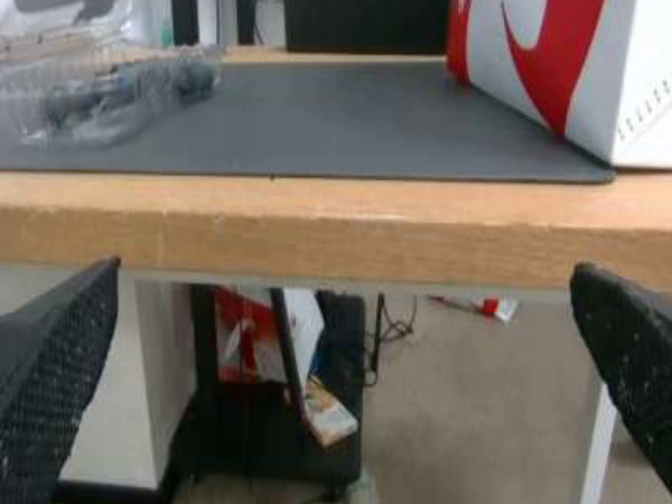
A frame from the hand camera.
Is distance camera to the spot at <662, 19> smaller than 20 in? yes
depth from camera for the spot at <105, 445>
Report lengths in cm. 112.1 cm
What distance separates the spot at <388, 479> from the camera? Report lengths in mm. 1242 mm
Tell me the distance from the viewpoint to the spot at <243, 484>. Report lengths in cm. 121.4 cm
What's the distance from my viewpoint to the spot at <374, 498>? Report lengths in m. 1.174 m
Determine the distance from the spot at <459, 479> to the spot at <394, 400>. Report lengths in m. 0.268 m
